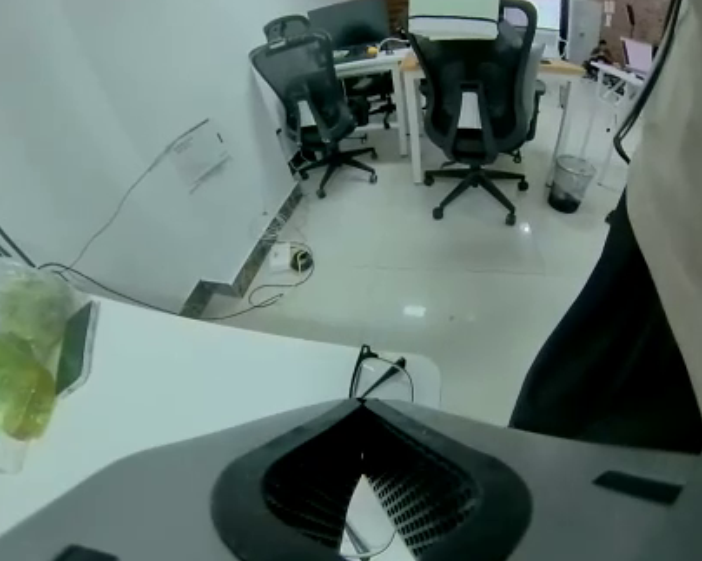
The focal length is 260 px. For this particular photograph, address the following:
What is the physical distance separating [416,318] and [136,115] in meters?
1.325

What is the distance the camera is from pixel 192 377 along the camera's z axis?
0.209 meters

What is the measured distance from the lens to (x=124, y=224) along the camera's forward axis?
742mm

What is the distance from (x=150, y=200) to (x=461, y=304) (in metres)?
1.296

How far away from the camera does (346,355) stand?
7.74 inches

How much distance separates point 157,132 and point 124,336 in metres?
0.925

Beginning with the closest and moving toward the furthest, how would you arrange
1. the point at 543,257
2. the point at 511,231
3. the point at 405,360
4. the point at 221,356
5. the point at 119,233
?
the point at 405,360, the point at 221,356, the point at 119,233, the point at 543,257, the point at 511,231

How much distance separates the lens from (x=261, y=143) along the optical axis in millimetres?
1369

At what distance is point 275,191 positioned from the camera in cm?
153.2

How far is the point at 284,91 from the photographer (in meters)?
1.346

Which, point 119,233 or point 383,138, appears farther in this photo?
point 383,138

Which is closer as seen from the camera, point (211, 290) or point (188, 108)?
point (188, 108)

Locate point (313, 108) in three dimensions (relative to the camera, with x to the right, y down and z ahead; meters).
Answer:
(-0.228, -1.027, 1.381)

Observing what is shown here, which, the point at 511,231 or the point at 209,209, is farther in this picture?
the point at 511,231

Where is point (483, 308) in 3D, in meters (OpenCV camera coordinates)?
(0.552, 0.118, 1.012)

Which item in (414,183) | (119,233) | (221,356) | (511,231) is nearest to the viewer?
(221,356)

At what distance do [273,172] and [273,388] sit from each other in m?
1.561

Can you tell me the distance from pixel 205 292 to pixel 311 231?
2.287 feet

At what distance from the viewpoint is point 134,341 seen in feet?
0.822

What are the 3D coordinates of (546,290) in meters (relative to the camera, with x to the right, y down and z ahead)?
(0.852, 0.050, 0.980)

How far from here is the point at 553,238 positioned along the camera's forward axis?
3.719 ft

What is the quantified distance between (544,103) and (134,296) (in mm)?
3996

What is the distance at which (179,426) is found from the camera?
0.181 m
